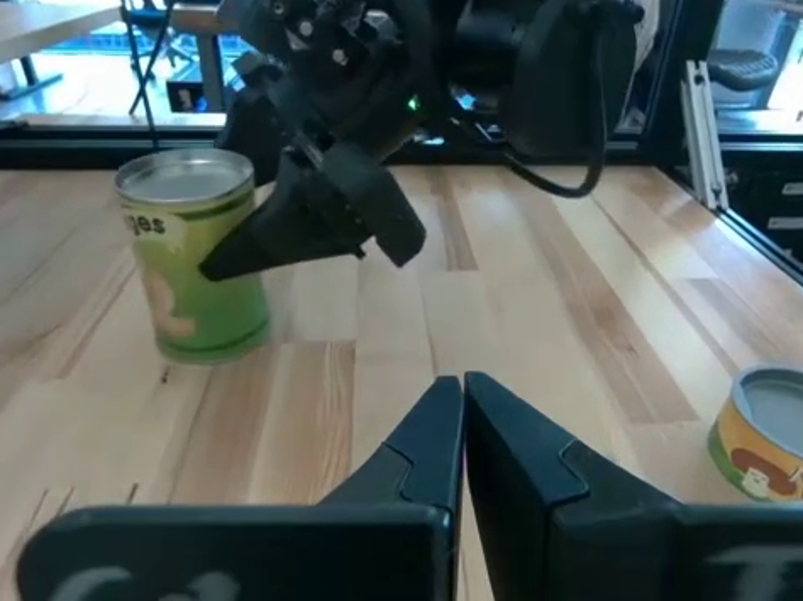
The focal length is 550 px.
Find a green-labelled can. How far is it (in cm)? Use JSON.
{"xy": [183, 187], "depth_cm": 27.2}
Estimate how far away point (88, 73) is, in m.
3.394
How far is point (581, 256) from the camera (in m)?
0.418
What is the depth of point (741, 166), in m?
0.578
